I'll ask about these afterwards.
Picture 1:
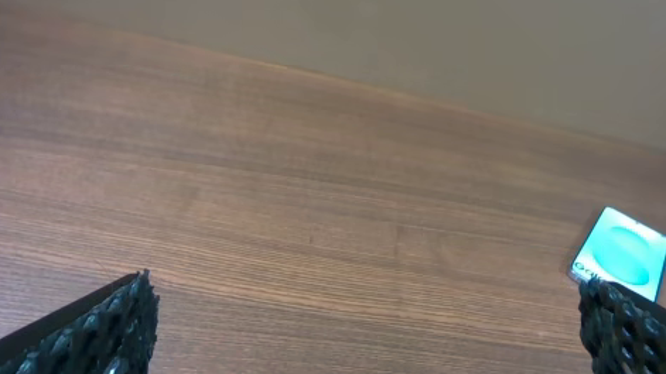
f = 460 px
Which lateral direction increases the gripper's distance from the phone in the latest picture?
Left.
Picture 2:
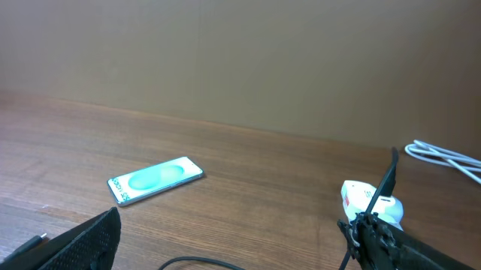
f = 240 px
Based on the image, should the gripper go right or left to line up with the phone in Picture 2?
Left.
